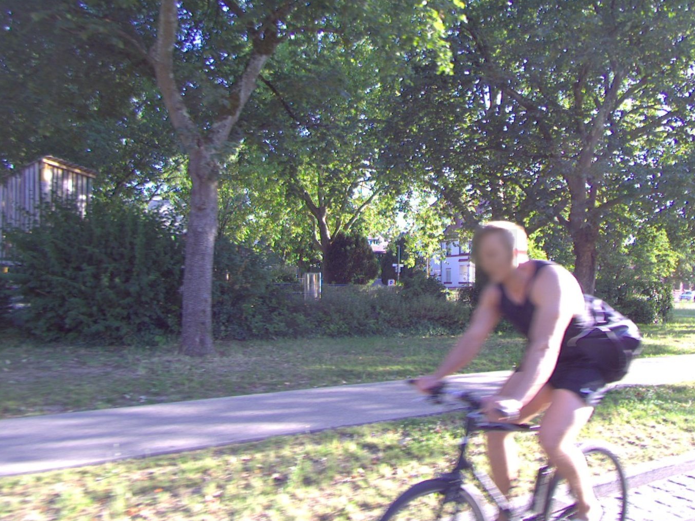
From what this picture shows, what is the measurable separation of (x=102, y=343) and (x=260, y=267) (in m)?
3.03

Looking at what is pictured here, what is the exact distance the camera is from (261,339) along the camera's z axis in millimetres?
9243

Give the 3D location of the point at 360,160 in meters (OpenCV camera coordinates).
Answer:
(0.25, -1.90, 10.09)

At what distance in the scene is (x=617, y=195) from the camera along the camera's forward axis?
39.3ft

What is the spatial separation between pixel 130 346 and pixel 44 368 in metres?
1.78

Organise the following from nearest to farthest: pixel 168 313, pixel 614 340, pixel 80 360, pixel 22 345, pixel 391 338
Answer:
pixel 614 340 < pixel 80 360 < pixel 22 345 < pixel 168 313 < pixel 391 338

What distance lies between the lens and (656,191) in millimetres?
11570

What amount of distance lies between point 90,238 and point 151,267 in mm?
1056

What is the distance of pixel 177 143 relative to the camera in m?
7.44

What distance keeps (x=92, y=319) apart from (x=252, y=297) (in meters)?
2.93

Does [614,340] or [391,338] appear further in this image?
[391,338]

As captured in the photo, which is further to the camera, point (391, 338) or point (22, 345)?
point (391, 338)

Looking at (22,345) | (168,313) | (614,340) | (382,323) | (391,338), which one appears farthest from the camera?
(382,323)

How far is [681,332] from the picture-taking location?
1340cm

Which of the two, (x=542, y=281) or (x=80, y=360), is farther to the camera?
(x=80, y=360)

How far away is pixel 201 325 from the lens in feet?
26.3

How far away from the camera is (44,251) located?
8.25 meters

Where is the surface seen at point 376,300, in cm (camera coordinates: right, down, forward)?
(67, 92, 1190)

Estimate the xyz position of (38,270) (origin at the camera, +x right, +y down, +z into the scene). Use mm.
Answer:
(-5097, 157, 8395)

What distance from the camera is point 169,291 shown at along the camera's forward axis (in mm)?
9380

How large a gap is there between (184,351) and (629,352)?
6569 mm

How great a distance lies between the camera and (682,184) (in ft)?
32.0

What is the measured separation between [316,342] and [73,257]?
432 cm
